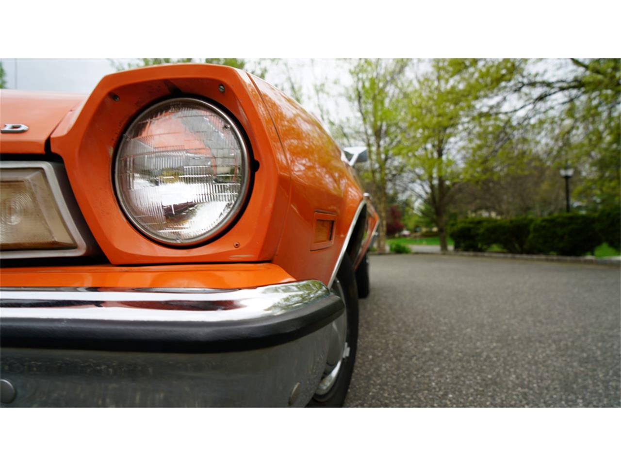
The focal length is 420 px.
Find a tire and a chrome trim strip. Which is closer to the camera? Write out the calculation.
Tire: pixel (350, 339), depth: about 134.3 cm
Chrome trim strip: pixel (346, 243), depth: about 113.1 cm
Comparison: 113.1 < 134.3
Closer to the camera: chrome trim strip
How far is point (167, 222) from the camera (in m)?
0.782
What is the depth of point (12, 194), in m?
0.772
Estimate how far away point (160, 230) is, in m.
0.783
